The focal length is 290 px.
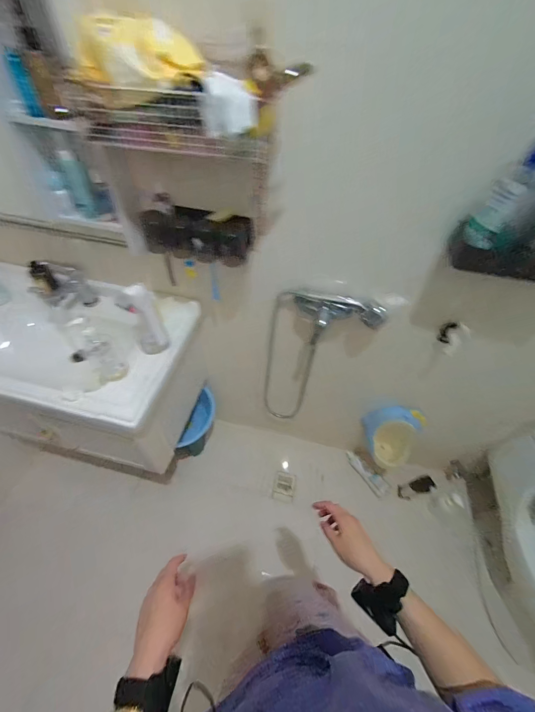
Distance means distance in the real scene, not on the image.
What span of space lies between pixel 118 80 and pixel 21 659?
1.707m

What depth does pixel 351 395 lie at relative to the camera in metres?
1.299

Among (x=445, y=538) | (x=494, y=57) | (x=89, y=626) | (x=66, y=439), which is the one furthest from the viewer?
(x=445, y=538)

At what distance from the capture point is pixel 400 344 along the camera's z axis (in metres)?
0.994

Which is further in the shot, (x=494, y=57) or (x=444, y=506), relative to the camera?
(x=444, y=506)

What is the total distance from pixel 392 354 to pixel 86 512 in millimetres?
1450

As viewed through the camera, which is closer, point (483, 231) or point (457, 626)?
point (483, 231)

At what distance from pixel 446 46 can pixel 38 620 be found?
209.1 centimetres

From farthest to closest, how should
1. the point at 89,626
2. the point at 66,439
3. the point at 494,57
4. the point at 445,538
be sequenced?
the point at 445,538 > the point at 89,626 > the point at 66,439 > the point at 494,57

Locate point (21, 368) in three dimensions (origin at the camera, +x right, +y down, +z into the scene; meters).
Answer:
(-0.846, 0.044, 0.985)

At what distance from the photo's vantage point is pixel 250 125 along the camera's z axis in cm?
45.5

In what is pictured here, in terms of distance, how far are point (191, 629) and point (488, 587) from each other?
117.8 centimetres

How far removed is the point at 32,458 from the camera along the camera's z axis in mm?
1189

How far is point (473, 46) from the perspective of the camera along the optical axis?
1.785 ft

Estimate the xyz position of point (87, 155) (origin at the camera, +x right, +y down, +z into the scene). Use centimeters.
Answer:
(-40.3, -44.9, 64.0)

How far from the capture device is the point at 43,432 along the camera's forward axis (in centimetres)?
94.7

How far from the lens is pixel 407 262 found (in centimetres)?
76.0

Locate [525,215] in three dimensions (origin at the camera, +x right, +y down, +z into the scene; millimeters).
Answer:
(449, -246, 500)

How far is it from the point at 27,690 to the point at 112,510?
55.1 cm

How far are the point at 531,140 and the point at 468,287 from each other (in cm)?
30.6

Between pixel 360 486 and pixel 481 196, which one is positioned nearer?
pixel 481 196

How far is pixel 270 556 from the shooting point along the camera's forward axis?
128.3cm

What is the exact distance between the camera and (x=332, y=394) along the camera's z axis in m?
1.350
